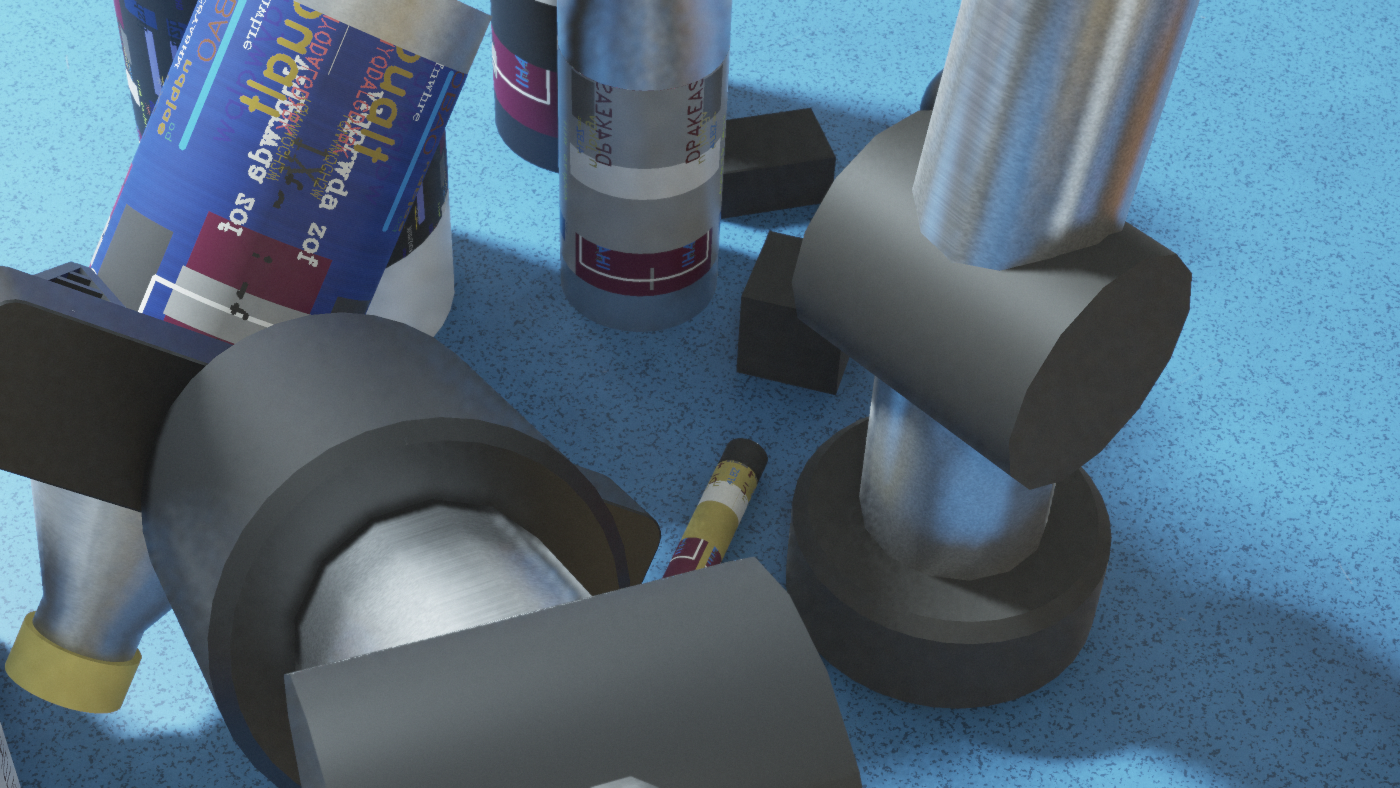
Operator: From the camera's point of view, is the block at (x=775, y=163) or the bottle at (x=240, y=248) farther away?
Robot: the block
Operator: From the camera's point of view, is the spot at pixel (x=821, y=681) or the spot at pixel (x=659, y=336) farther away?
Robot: the spot at pixel (x=659, y=336)
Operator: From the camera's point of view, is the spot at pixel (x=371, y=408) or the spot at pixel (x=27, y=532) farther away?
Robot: the spot at pixel (x=27, y=532)
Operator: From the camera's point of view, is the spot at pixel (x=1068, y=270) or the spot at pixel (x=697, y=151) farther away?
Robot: the spot at pixel (x=697, y=151)
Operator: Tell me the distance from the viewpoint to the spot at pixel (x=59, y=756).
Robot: about 562 mm
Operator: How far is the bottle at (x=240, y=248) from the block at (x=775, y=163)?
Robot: about 250 mm
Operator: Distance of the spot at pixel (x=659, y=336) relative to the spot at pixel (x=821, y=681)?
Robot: about 400 mm
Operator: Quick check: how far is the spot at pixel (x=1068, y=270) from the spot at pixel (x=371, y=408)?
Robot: about 191 mm
